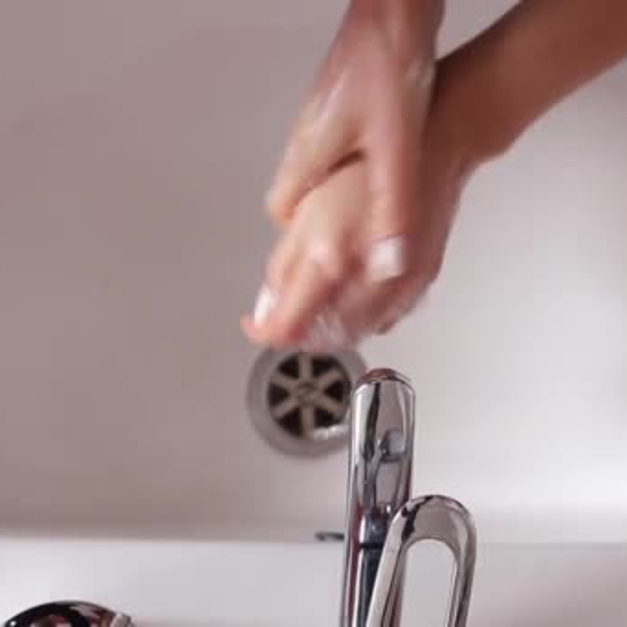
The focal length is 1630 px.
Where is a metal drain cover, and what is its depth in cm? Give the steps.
Pixel: (303, 398)
Edge pixels: (257, 428), (362, 362)
Size in the image = √((362 - 257)² + (428 - 362)²) = 124 px
Real size ≈ 6.5 cm
Distance from the camera = focal length × real size / size in the image = 1630 × 6.5 / 124 = 85.4 cm
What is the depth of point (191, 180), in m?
0.842
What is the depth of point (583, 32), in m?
0.678
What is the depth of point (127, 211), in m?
0.831
